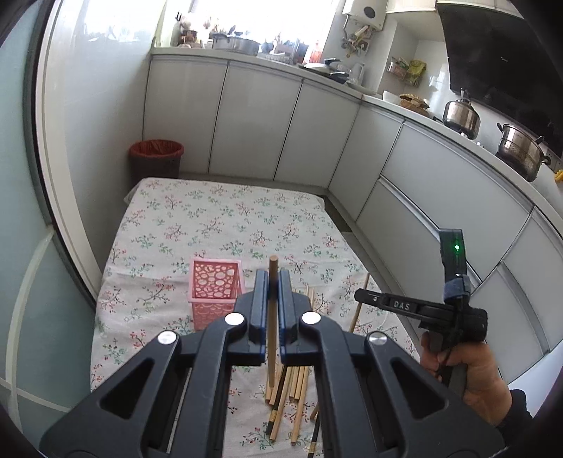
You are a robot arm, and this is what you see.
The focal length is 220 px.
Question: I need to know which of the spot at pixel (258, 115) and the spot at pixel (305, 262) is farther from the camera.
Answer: the spot at pixel (258, 115)

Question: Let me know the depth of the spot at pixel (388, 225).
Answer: about 93.9 cm

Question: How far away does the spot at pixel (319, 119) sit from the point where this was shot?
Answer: about 113.2 cm

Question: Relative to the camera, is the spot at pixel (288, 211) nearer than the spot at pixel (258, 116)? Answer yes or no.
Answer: yes

